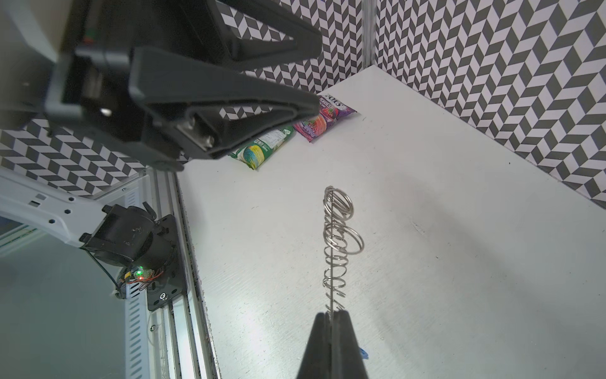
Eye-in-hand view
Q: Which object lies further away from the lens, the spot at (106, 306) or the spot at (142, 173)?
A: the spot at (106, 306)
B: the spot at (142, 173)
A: B
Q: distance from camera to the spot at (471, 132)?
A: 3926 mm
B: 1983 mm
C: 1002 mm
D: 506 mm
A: D
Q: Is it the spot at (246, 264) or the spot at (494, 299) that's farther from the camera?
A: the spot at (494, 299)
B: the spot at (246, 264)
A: B
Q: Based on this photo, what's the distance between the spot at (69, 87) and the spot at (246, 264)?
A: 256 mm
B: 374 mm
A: B
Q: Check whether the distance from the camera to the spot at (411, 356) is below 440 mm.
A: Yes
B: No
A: A
